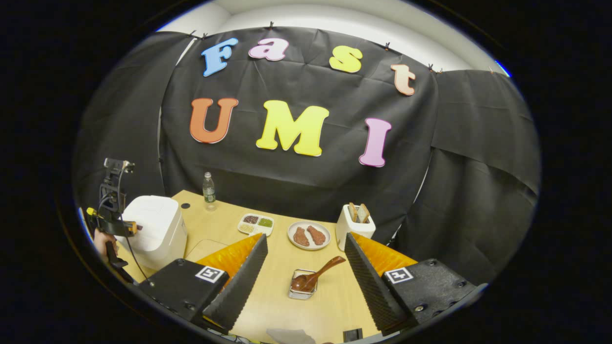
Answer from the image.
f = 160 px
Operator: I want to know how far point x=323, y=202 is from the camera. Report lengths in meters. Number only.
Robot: 0.900
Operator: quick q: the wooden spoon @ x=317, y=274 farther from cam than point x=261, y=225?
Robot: no
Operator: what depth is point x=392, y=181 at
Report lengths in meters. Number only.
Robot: 0.878
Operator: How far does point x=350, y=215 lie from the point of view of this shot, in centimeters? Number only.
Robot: 63.5
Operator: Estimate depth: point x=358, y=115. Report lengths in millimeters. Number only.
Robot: 797
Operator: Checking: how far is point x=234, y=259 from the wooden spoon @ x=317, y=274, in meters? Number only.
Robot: 0.330
